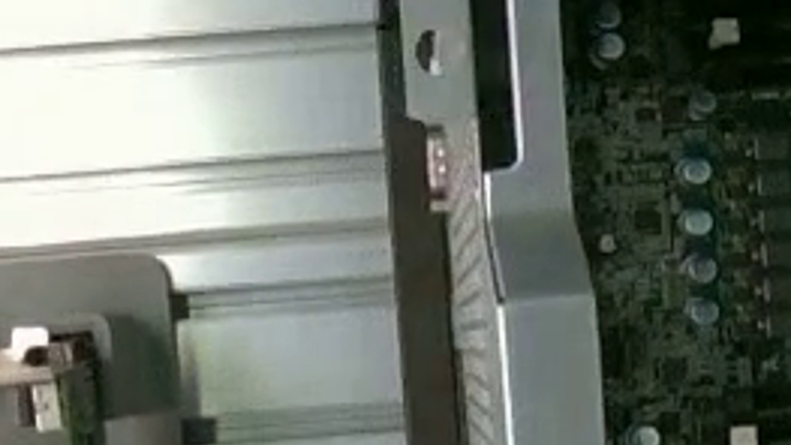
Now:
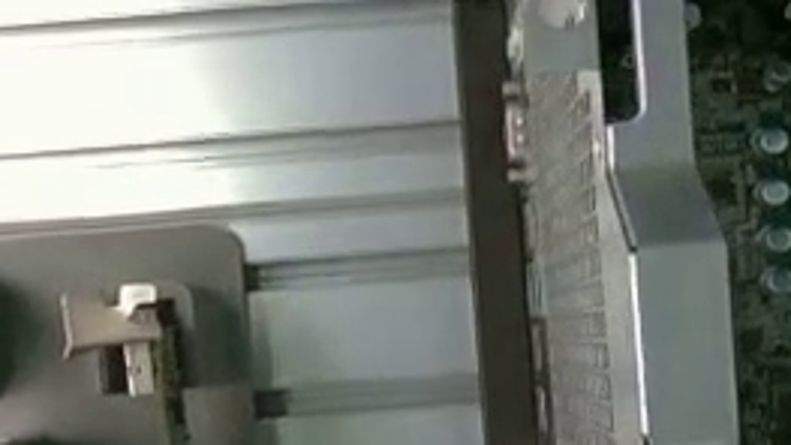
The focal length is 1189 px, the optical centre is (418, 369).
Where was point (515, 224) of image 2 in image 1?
[440, 253]
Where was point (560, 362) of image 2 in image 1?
[469, 398]
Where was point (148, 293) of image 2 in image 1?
[40, 336]
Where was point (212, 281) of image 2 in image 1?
[138, 310]
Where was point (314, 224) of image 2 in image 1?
[244, 252]
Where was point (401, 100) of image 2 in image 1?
[328, 129]
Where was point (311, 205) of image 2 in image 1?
[241, 234]
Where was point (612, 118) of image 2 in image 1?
[489, 166]
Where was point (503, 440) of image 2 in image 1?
out of view
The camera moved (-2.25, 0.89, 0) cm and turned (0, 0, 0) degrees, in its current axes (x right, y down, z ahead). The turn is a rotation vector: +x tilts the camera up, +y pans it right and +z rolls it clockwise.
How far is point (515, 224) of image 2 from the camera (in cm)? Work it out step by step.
Match in image 1: (440, 253)
Lens distortion: small
Corrected for the turn = (440, 253) rotated by (0, 0, 0) degrees = (440, 253)
Parallax in x = 440 − 515 = -75 px
Pixels from centre = 440 − 418 = 22 px
Depth = (focal length × move right − pixels from centre × move ahead) ÷ parallax = (1189 × (-2.25) − 22 × 0) ÷ (-75) = (-2675.25 − 0) ÷ (-75) = -2675.25 ÷ (-75) = 35.7 cm
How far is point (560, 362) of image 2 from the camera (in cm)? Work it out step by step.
Match in image 1: (469, 398)
Lens distortion: small
Corrected for the turn = (469, 398) rotated by (0, 0, 0) degrees = (469, 398)
Parallax in x = 469 − 560 = -91 px
Pixels from centre = 469 − 418 = 51 px
Depth = (focal length × move right − pixels from centre × move ahead) ÷ parallax = (1189 × (-2.25) − 51 × 0) ÷ (-91) = (-2675.25 − 0) ÷ (-91) = -2675.25 ÷ (-91) = 29.4 cm
